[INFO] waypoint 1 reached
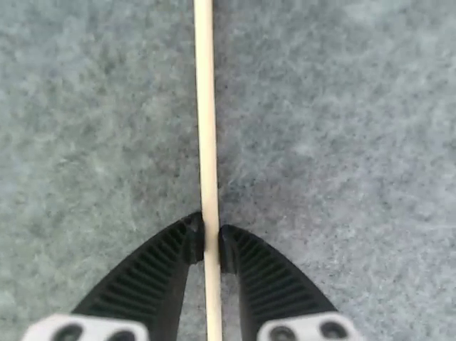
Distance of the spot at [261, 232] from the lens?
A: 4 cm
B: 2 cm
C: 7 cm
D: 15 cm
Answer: D
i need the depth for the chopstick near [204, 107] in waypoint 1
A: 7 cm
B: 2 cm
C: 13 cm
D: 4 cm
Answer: C
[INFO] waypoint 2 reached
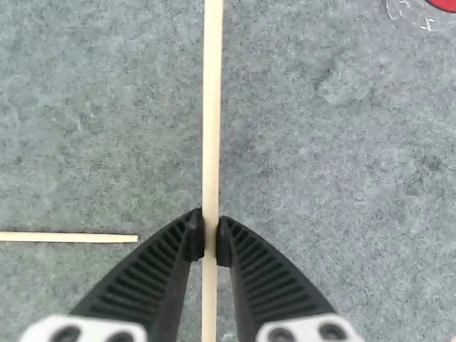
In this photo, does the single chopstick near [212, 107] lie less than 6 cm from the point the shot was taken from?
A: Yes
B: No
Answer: B
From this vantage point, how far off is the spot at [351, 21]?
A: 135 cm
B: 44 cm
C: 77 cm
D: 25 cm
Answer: D
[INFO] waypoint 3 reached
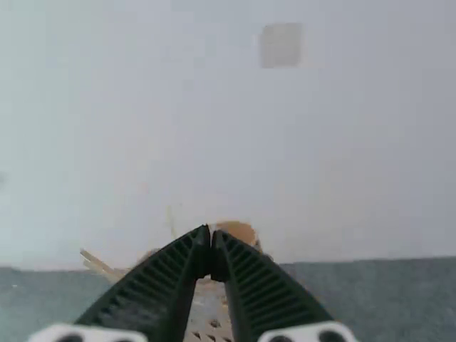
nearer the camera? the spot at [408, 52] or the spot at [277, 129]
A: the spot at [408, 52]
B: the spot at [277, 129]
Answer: A
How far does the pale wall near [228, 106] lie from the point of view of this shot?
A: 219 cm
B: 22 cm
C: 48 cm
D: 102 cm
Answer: C
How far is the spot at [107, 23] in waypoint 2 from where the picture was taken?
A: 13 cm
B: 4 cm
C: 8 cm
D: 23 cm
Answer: D
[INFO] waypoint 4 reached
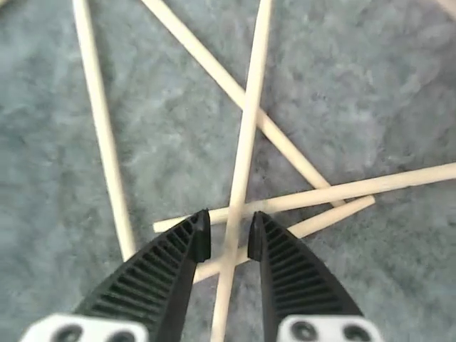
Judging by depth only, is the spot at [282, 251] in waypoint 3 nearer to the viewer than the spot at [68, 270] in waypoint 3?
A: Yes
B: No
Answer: A
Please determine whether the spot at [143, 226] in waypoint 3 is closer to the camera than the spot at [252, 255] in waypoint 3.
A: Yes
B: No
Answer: B
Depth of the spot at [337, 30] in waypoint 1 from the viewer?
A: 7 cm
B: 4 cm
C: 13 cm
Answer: C
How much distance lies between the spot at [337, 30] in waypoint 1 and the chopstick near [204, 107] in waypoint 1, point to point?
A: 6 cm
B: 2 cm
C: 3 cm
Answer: A
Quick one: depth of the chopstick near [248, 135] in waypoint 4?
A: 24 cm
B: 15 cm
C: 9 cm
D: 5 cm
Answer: B
